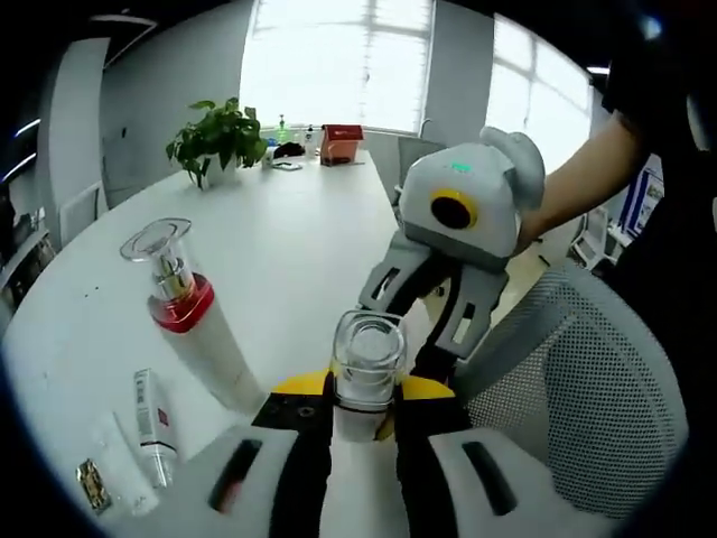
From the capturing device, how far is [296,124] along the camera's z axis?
1.899 m

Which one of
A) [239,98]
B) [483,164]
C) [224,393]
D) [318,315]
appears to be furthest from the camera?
[239,98]

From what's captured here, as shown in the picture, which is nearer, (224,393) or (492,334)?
(224,393)

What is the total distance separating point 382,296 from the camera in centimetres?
15.6

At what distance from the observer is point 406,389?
3.74 inches

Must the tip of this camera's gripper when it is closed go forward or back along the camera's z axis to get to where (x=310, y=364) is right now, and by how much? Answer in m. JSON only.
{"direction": "forward", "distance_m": 0.096}

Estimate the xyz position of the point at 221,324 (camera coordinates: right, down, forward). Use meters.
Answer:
(-0.087, 0.034, 0.123)

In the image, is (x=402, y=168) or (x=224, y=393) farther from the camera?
(x=402, y=168)

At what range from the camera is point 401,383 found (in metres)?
0.101

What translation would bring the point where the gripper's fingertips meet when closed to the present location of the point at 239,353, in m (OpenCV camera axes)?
(-0.088, 0.011, 0.023)

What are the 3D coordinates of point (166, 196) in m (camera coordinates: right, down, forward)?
(-0.756, -0.275, 0.638)

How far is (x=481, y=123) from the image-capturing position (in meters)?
1.880

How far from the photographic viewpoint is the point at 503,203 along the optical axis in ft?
0.328

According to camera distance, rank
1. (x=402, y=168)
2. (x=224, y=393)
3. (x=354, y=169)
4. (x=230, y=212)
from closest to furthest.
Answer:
(x=224, y=393) → (x=230, y=212) → (x=354, y=169) → (x=402, y=168)

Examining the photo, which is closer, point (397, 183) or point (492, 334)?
point (492, 334)

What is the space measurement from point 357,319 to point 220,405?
0.176 m

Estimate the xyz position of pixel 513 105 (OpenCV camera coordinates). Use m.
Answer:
(1.647, -1.791, 1.751)

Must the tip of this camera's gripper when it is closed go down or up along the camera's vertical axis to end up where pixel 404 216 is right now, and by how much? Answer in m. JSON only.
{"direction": "up", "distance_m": 0.084}

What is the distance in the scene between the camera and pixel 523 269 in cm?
198.1

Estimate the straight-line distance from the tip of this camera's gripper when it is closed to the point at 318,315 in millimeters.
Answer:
162

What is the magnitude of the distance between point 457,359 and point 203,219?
1.949 ft

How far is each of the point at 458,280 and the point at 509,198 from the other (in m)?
0.070

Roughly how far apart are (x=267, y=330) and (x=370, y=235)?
27.7cm

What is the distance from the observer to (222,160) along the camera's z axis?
0.603 m

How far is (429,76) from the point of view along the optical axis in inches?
64.01

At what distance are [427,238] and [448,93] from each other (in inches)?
94.97

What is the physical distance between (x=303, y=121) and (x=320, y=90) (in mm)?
360
